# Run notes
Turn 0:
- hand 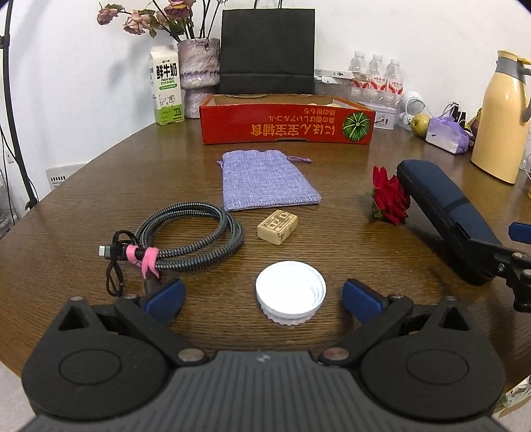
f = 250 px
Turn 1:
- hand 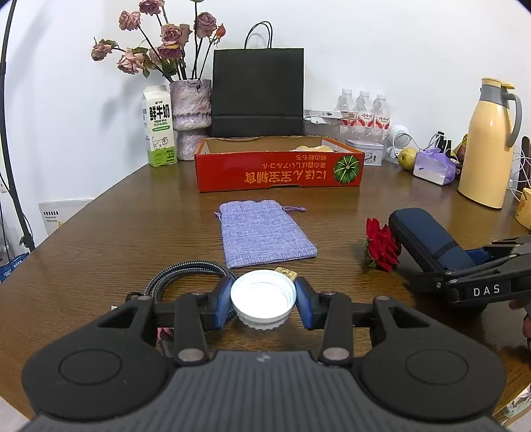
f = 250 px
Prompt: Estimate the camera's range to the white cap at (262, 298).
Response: 12.8 cm

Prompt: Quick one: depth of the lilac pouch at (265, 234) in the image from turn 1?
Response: 29.7 cm

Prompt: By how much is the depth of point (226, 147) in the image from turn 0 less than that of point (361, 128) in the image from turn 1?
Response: 29.8 cm

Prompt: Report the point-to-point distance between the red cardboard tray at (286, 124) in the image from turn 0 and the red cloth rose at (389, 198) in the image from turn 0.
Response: 26.2 cm

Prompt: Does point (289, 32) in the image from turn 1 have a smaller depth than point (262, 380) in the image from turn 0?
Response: no

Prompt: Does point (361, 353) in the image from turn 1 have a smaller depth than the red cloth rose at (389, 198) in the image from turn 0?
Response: yes

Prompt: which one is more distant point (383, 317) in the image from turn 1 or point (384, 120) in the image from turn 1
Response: point (384, 120) in the image from turn 1

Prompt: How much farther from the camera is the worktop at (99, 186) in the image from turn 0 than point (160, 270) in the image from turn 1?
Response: 5.6 cm

